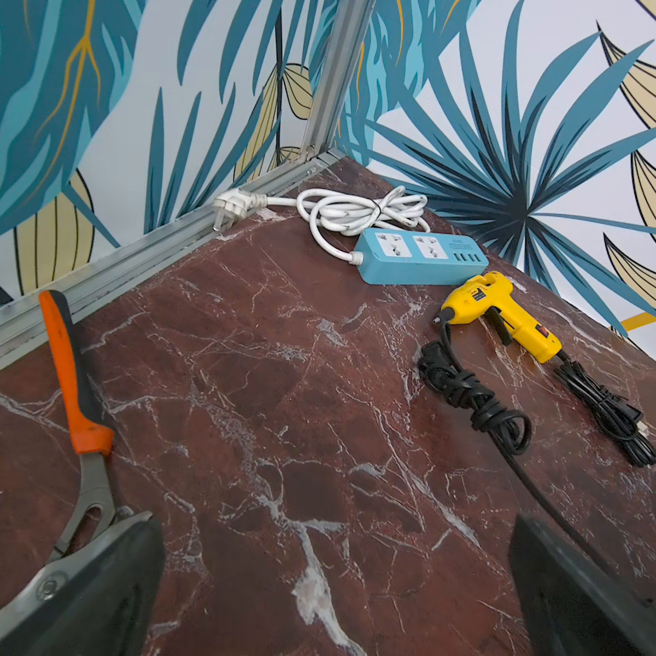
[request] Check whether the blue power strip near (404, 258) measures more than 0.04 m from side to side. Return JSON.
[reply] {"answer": true}
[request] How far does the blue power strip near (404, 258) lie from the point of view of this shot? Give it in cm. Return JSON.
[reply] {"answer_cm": 38}
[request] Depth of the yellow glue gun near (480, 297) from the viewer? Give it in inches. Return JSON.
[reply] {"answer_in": 15}
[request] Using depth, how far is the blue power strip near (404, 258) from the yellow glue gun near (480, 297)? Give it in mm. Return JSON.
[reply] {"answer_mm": 91}
